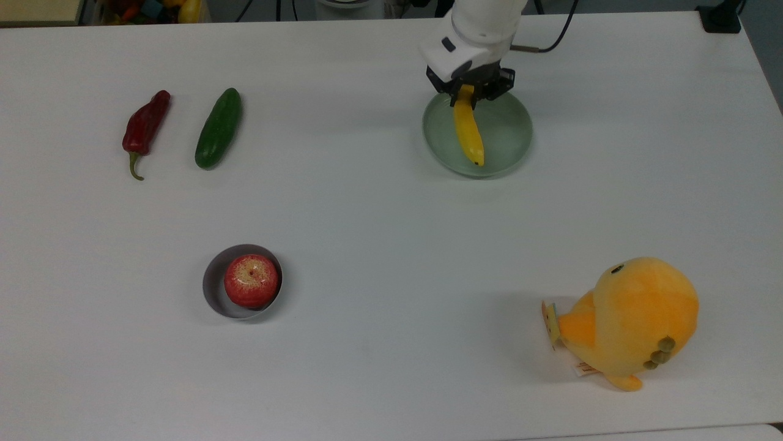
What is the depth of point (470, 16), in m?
0.666
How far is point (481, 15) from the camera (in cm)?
64.8
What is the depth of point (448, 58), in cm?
70.7
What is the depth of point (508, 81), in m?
0.828
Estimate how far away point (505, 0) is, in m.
0.619
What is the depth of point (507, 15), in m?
0.645
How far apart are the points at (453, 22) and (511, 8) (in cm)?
9.3
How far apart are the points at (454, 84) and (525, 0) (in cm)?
21.5
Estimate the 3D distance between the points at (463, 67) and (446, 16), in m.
0.069
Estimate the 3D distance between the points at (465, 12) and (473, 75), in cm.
12.3
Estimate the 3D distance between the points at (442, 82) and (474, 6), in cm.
23.6
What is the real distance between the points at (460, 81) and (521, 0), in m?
0.207
